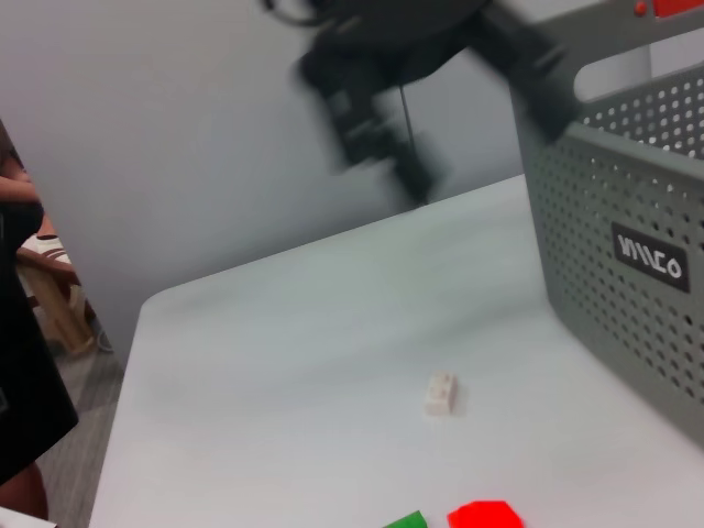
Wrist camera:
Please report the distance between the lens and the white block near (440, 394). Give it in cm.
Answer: 43.0 centimeters.
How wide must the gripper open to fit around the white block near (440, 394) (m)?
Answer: 0.019 meters.
